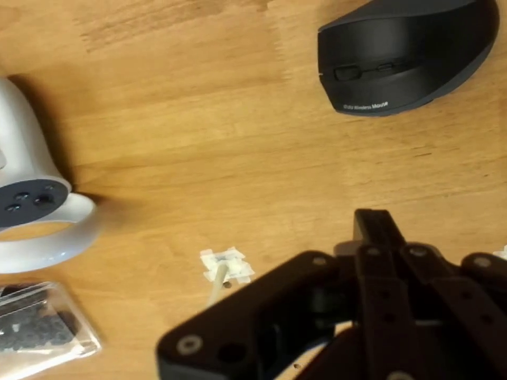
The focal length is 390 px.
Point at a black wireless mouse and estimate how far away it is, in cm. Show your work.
Position in the image: (405, 48)
Edge pixels: (318, 58), (485, 58)
Apparent size = 485 - 318 = 167 px
True size ≈ 9.5 cm
Depth = focal length * true size / apparent size = 390 * 9.5 / 167 = 22.2 cm
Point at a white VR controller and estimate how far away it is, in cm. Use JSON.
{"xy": [27, 197], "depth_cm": 30.5}
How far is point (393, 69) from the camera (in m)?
0.217
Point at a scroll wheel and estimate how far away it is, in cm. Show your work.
Position in the image: (348, 73)
Edge pixels: (334, 75), (360, 71)
Apparent size = sqrt((360 - 334)^2 + (75 - 71)^2) = 26 px
True size ≈ 1.6 cm
Depth = focal length * true size / apparent size = 390 * 1.6 / 26 = 24.0 cm
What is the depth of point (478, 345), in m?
0.080
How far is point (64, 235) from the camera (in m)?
0.285
